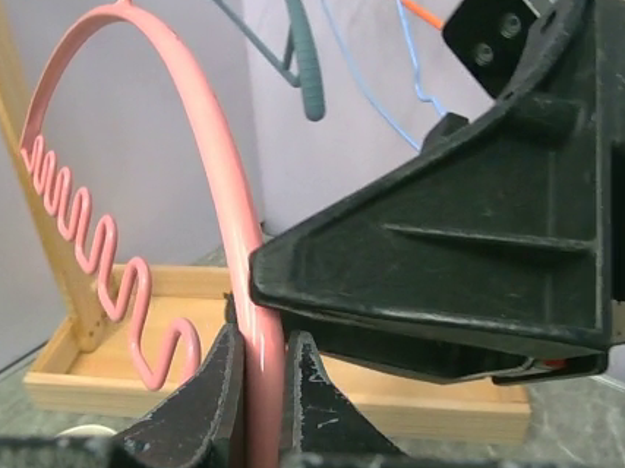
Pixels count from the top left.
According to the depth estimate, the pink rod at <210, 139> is 160 mm from the camera.
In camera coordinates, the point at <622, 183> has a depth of 147 mm.
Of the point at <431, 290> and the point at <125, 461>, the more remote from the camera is the point at <431, 290>.
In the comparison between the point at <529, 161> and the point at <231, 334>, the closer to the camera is the point at <231, 334>.
